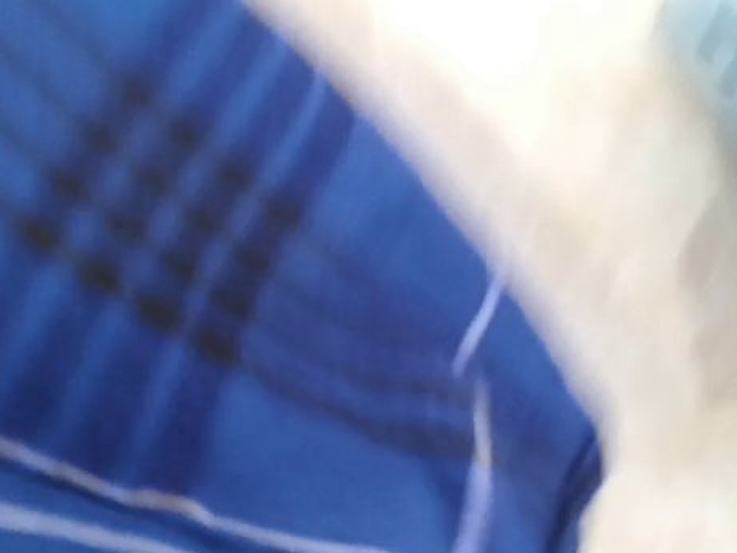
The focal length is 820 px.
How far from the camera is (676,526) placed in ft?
0.902

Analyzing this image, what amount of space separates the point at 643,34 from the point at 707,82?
33 millimetres

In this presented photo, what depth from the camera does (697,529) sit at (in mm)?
279

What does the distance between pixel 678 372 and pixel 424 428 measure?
98 mm

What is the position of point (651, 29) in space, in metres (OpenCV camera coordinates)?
(0.097, -0.085, 0.266)

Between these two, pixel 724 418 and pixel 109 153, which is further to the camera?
pixel 724 418

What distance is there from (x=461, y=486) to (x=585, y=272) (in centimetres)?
7.8

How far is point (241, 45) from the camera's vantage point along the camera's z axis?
0.704 ft

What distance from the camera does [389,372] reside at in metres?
0.238

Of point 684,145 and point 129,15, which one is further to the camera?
point 684,145

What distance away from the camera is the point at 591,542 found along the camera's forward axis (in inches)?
10.29

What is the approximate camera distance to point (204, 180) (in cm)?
21.7

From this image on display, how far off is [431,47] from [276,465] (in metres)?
0.128

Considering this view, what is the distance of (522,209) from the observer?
0.249 meters

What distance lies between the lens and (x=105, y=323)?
0.212 meters

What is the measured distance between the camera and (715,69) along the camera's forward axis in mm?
270

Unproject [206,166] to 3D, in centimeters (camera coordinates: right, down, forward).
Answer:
(-4.4, -2.9, 21.7)

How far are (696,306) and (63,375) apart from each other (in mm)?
208

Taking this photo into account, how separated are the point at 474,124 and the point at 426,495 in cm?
11.1

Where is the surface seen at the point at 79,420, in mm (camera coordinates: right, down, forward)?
(-77, 38, 209)
